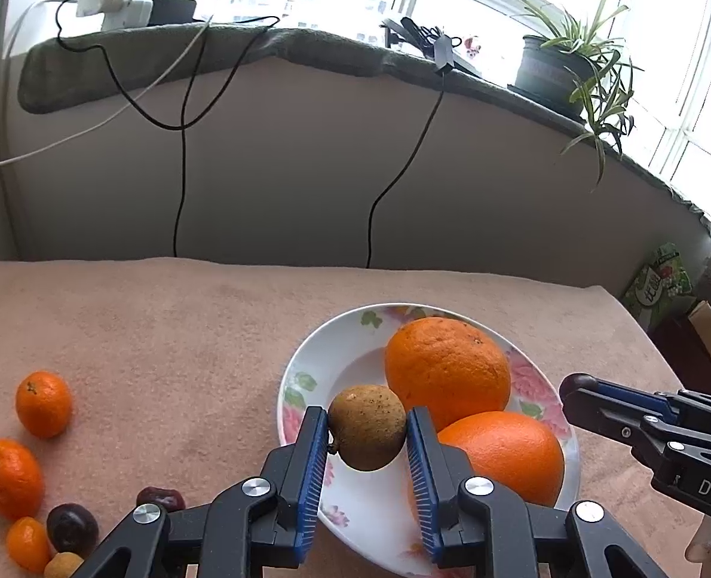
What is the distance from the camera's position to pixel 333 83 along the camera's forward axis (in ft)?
1.12

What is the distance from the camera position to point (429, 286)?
13.06 inches

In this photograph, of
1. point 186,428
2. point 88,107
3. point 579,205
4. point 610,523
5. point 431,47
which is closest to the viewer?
point 610,523

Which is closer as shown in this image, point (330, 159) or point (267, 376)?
point (267, 376)

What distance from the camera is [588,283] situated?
0.66 metres

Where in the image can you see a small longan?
[60,571]

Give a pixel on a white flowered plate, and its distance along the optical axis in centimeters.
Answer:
(314, 356), 20.2 centimeters

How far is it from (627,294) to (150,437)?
3.131 ft

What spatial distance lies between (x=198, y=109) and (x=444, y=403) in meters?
0.35

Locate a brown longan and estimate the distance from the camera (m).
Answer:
(366, 426), 0.106 m

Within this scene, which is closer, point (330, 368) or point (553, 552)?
point (553, 552)

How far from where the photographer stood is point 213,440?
0.564 ft

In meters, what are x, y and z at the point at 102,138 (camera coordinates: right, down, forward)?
(-0.276, -0.171, 0.308)

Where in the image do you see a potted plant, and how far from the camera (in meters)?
[572, 63], 0.379 meters

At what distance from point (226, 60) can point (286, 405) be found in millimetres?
329

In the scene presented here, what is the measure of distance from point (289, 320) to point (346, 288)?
0.07 metres

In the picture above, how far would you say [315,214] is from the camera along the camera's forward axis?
42.8cm

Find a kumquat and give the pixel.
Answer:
[27,543]

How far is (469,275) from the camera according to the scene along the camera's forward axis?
1.200 feet

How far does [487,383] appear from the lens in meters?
0.17

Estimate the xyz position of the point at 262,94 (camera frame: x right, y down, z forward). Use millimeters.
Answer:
(-95, -201, 331)

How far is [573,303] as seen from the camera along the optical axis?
1.252 feet
